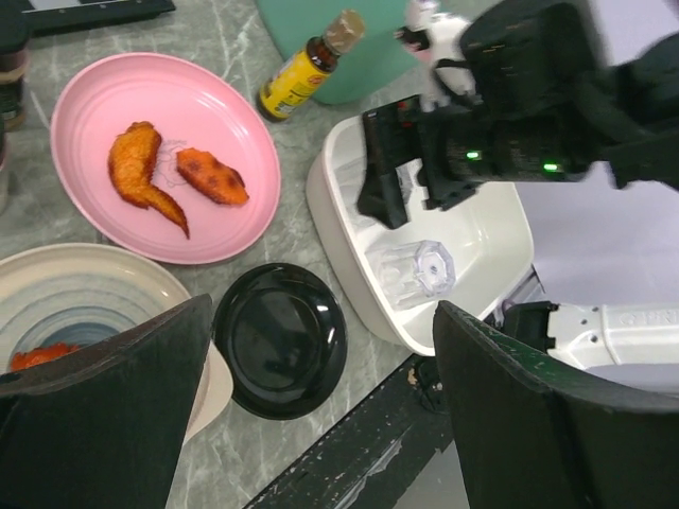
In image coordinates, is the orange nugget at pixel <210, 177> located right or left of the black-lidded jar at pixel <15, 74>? Right
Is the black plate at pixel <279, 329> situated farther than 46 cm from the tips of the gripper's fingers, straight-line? No
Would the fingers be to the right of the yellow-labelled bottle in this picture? Yes
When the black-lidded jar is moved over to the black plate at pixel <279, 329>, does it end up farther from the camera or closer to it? Farther
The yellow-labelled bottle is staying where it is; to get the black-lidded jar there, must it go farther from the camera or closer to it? Farther
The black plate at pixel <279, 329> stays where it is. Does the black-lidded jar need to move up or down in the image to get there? Down
